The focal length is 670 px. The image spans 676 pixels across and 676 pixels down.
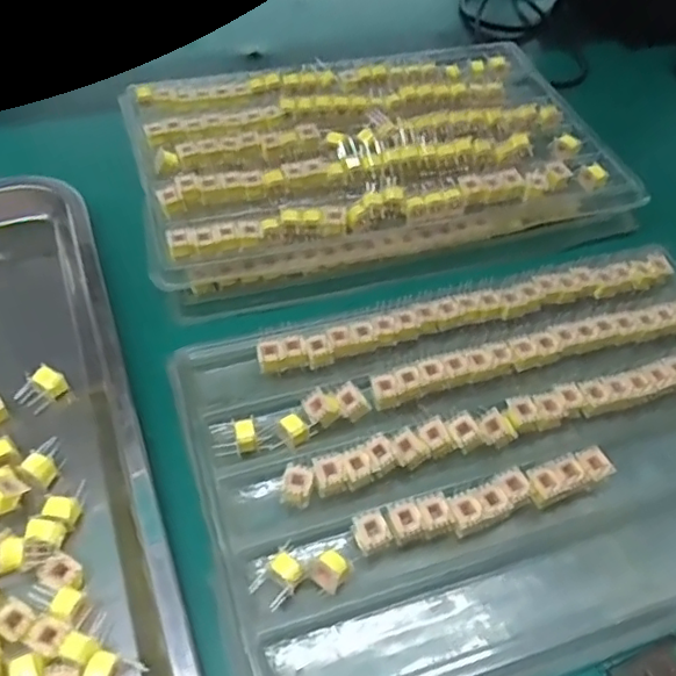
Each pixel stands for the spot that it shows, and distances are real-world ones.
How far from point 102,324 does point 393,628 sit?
0.224 meters

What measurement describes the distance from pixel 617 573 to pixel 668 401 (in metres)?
0.112

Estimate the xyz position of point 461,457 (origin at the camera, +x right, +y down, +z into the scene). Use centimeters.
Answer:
(6.3, 6.1, 34.6)

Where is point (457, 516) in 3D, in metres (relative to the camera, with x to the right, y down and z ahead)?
(0.054, 0.081, 0.308)

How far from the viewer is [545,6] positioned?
2.234ft

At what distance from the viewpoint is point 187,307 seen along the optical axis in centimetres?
41.3

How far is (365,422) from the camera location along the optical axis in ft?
1.198

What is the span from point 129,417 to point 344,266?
16.4 cm

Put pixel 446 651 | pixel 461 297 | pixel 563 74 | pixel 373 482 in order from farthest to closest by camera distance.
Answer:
pixel 563 74
pixel 461 297
pixel 373 482
pixel 446 651

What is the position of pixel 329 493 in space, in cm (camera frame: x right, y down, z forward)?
(-0.4, 7.5, 32.4)

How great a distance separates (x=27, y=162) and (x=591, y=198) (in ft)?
2.060

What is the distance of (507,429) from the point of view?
344mm

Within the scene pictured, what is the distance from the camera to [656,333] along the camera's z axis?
401 millimetres

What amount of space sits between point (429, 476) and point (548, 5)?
0.554 m

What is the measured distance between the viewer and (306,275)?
0.429 m

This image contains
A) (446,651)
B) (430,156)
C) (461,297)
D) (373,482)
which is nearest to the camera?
(446,651)

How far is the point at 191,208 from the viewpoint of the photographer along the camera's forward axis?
423mm

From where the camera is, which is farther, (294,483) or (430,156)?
(430,156)

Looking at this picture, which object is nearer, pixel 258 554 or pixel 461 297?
pixel 258 554

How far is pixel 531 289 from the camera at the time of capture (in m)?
0.406

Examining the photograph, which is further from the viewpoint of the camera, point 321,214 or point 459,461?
point 321,214

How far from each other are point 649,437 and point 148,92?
0.396 metres

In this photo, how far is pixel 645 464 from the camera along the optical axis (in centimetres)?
35.4
